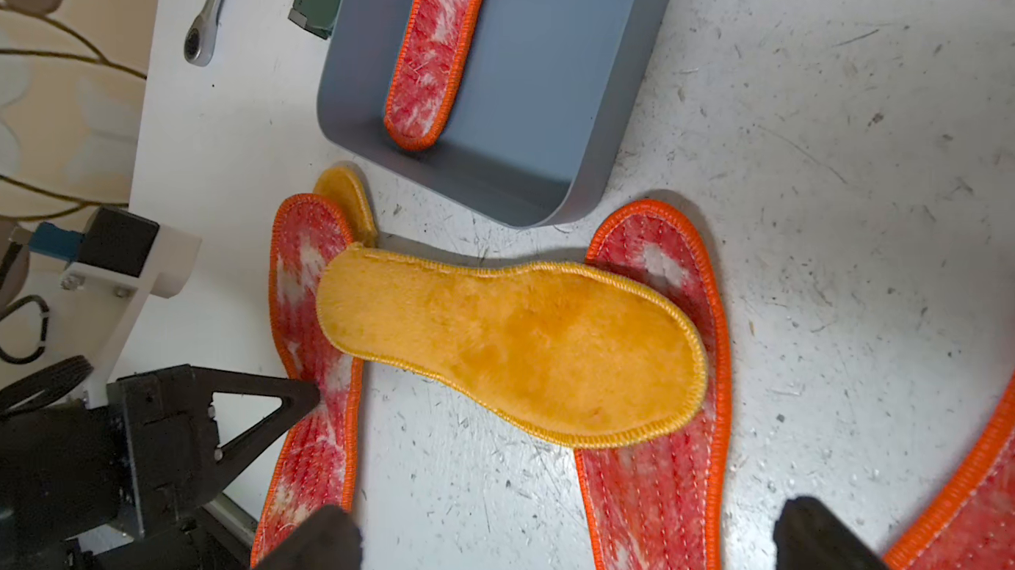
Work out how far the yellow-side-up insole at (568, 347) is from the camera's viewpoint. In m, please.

Roughly 0.227 m from the viewpoint.

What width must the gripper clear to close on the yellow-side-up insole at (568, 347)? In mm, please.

Probably around 72 mm.

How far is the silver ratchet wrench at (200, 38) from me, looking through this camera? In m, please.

I'd estimate 0.429 m.

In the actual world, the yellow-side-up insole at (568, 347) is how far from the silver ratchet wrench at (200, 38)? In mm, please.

About 434 mm.

